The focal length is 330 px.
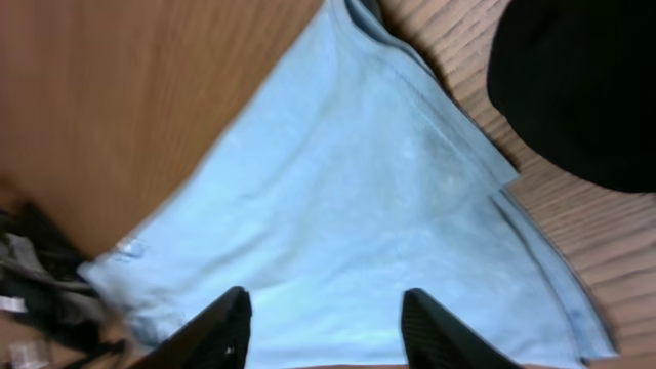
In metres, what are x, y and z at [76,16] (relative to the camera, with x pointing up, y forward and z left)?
(0.158, 0.314, 0.237)

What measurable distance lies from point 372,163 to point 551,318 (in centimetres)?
13.3

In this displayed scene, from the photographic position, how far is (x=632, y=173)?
0.391 ft

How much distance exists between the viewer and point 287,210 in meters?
0.266

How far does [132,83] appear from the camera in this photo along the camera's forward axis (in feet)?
1.011

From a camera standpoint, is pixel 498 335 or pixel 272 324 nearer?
pixel 498 335

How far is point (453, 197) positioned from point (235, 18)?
0.579 ft

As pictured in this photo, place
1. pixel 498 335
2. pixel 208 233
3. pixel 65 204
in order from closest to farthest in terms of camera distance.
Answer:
pixel 498 335, pixel 208 233, pixel 65 204

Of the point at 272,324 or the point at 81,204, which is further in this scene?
the point at 81,204

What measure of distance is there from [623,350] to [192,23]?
329 millimetres

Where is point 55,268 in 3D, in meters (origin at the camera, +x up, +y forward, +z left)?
(-0.155, 0.599, 0.491)

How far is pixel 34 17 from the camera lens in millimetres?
357

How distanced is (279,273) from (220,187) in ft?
0.313

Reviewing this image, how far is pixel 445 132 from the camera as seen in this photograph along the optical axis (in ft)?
0.557

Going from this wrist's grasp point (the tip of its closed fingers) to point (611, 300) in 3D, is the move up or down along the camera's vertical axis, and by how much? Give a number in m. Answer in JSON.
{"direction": "down", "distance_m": 0.024}

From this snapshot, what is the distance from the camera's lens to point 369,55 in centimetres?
17.5

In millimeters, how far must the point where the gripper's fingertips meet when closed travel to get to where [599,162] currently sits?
114

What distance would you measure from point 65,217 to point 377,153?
644 mm

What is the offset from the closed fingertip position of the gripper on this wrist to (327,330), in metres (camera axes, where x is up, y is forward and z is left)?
(-0.100, 0.209, -0.002)

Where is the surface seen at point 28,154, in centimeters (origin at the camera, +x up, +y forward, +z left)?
(4.9, 56.1, 50.6)

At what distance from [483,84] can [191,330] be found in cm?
15.5

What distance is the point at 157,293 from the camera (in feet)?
1.634

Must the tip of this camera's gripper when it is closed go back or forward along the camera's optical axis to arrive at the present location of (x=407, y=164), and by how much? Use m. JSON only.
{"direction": "forward", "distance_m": 0.096}

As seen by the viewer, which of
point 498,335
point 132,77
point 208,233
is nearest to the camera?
point 498,335

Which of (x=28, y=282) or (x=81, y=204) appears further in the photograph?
(x=28, y=282)

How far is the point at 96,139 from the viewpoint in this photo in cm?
39.7

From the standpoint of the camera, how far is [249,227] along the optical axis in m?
0.302
